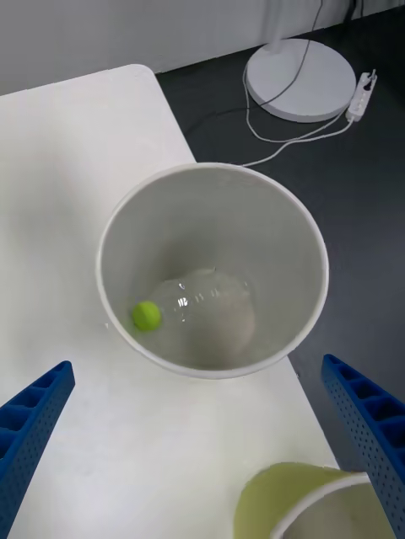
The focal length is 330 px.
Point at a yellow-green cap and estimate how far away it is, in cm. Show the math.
Position in the image: (143, 315)
Edges: (146, 301), (146, 330)
Span in the image = 330 − 301 = 29 px
Real span ≈ 3.0 cm
Depth = focal length × real span ÷ span in the image = 330 × 3.0 ÷ 29 = 34.1 cm
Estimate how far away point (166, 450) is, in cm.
44.1
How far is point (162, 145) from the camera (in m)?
0.634
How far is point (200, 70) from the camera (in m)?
1.812
